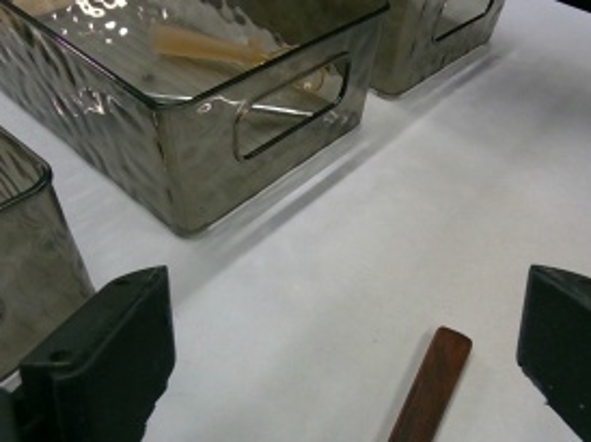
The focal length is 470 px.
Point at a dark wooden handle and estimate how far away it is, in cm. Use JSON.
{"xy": [417, 425], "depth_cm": 17.7}
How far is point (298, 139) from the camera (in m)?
0.256
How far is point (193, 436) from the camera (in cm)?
17.5
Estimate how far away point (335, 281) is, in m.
0.227
